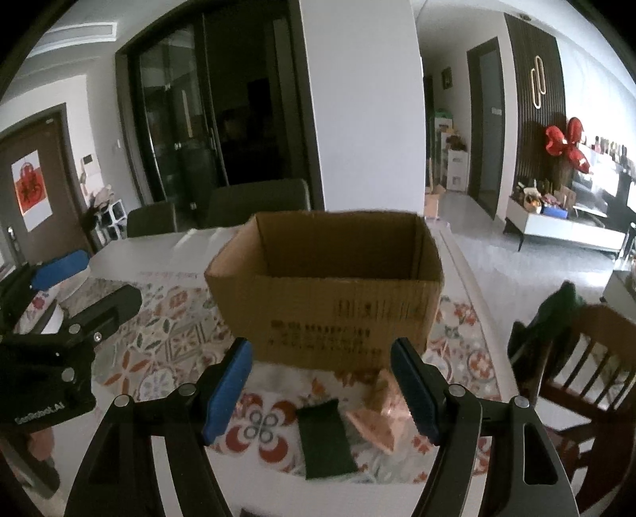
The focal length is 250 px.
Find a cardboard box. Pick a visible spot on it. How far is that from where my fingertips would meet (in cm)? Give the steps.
Where the fingertips would meet: at (323, 341), depth ≈ 12.9 cm
Cardboard box: at (321, 289), depth ≈ 20.5 cm
Ahead = object depth - fingertip depth = 20.5 - 12.9 = 7.6 cm
Right of the fingertips ≈ -0.1 cm
Down from the fingertips ≈ -2.3 cm
Total distance = sqrt(ahead^2 + right^2 + down^2) = sqrt(7.6^2 + (-0.1)^2 + (-2.3)^2) = 7.9 cm
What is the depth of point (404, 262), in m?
0.332
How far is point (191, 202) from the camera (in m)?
1.685
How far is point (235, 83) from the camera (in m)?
1.145
